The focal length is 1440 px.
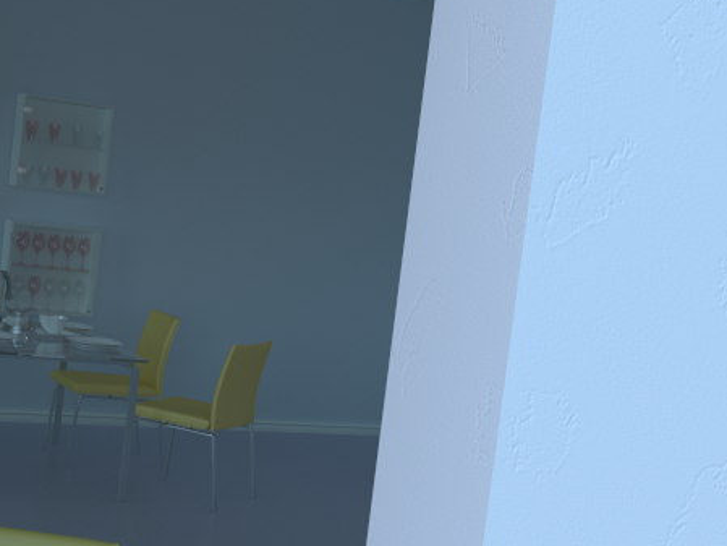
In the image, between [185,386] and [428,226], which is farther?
[185,386]

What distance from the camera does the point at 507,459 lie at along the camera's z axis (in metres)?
1.11

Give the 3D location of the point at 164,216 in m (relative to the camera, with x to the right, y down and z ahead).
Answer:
(-1.04, -0.29, 7.62)

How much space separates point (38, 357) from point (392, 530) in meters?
4.75

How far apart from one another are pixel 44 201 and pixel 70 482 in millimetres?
1747

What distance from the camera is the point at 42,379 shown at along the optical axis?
7.44 metres

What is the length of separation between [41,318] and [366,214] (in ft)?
7.66

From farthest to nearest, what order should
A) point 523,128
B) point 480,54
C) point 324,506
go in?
point 324,506, point 480,54, point 523,128

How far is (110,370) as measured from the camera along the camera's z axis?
24.9 ft

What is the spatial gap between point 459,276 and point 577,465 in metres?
0.18

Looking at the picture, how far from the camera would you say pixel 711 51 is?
1.15 meters

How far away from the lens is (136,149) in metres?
7.53

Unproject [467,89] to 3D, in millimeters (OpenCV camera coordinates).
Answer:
(87, -152, 1200)

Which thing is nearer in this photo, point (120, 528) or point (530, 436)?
point (530, 436)

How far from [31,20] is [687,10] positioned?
6.47 metres

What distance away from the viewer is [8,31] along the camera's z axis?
23.6 ft

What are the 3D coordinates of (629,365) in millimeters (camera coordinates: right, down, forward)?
(216, 75, 1153)

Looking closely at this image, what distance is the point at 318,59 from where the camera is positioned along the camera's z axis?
7896 mm

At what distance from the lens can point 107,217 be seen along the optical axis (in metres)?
7.50

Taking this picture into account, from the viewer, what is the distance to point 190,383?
7.78 m

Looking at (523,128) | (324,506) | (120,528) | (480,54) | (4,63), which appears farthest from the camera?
(4,63)

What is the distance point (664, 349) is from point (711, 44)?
249 millimetres
